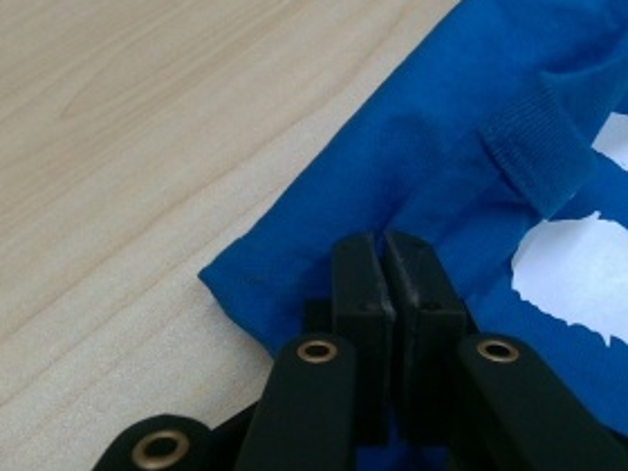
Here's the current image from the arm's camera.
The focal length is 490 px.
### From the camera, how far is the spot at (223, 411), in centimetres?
approximately 10.8 centimetres

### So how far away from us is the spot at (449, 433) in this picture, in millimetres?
approximately 76 millimetres

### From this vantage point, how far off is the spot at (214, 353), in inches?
approximately 4.5 inches

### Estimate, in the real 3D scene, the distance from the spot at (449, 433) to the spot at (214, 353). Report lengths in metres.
approximately 0.059 metres

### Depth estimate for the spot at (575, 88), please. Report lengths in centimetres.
approximately 11.5 centimetres

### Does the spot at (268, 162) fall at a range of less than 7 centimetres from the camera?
no

